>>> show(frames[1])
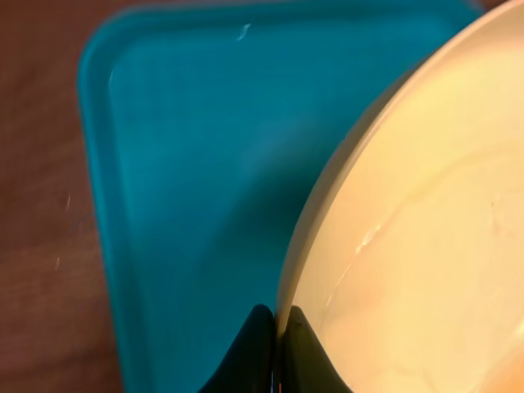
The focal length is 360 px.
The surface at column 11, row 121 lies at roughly two hundred thirty-eight millimetres from the camera.
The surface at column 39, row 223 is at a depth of two hundred thirty-eight millimetres.
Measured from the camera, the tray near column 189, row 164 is two hundred fifty millimetres away.
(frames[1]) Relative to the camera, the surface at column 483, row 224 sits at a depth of one hundred twenty-seven millimetres.
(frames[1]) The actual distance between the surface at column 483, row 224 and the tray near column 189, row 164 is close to one hundred eighty-three millimetres.
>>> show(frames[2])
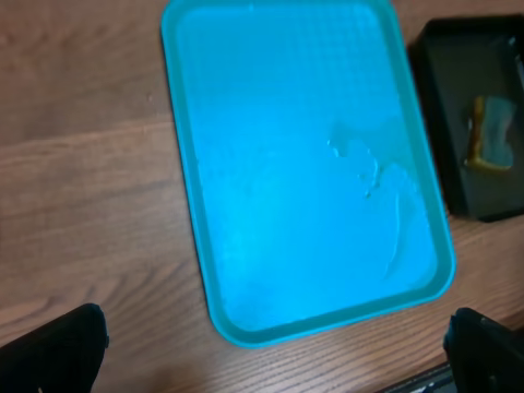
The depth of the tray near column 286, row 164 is four hundred twenty millimetres.
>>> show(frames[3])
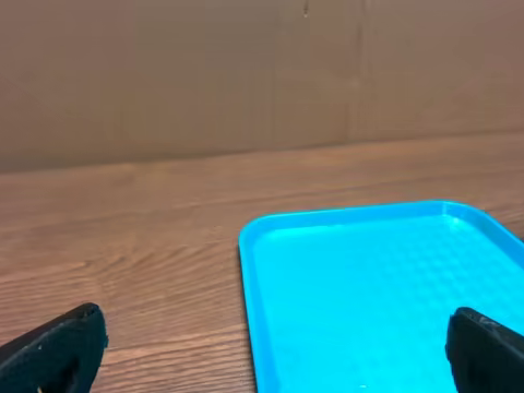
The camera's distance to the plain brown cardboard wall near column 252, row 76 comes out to five hundred sixty-five millimetres.
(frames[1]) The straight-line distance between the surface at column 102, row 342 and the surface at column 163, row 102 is one hundred sixty-eight millimetres.
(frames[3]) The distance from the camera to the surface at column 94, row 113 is five hundred fifty-one millimetres.
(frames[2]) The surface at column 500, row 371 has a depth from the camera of seventy-two millimetres.
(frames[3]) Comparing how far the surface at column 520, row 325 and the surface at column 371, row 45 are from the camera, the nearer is the surface at column 520, row 325.
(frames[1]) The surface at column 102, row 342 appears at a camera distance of two hundred forty millimetres.
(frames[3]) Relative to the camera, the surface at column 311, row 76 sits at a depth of five hundred eighty-six millimetres.
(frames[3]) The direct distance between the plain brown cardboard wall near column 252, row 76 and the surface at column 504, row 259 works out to four hundred twenty-seven millimetres.
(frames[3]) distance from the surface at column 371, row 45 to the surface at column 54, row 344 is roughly six hundred twenty millimetres
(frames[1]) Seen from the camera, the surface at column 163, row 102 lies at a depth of two hundred forty-eight millimetres.
